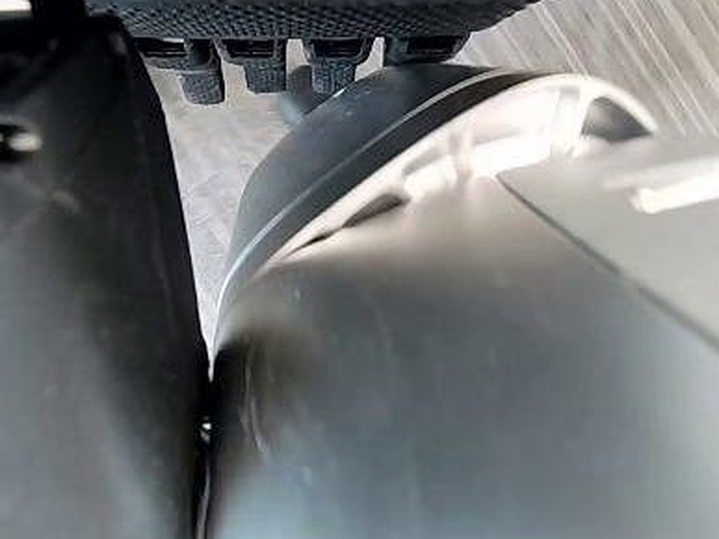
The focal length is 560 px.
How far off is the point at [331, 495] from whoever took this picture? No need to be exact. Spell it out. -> Sixty-seven millimetres
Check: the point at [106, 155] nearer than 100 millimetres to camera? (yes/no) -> Yes
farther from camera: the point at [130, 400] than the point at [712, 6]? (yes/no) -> No
